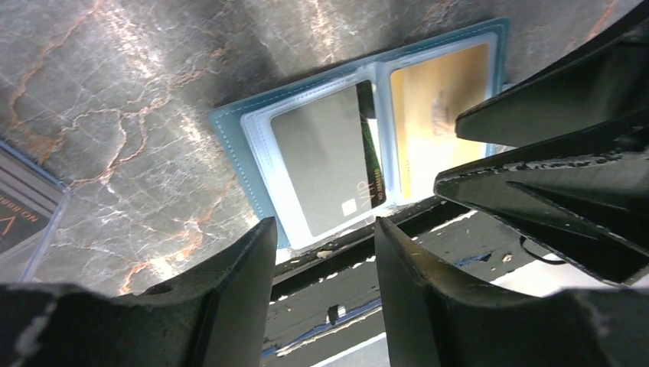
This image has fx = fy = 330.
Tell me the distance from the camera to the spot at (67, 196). Maybe 160 millimeters.
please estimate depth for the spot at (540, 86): Its depth is about 144 millimeters.
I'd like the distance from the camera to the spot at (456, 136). Maybe 184 millimeters.
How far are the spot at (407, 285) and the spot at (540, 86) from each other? approx 115 millimeters
